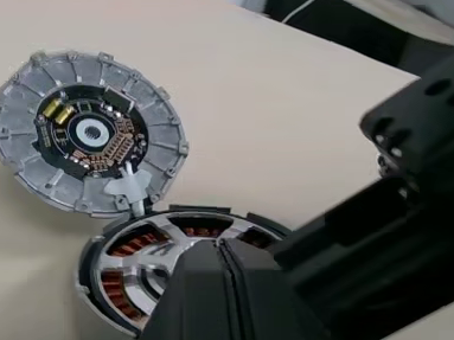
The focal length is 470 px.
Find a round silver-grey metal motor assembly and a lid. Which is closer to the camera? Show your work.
Round silver-grey metal motor assembly: at (125, 269), depth ≈ 16.7 cm
Lid: at (85, 130), depth ≈ 20.0 cm
Compare the depths: 16.7 < 20.0
Answer: round silver-grey metal motor assembly
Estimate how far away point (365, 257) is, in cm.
10.4
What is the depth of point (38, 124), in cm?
19.5
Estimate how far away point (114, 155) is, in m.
0.201
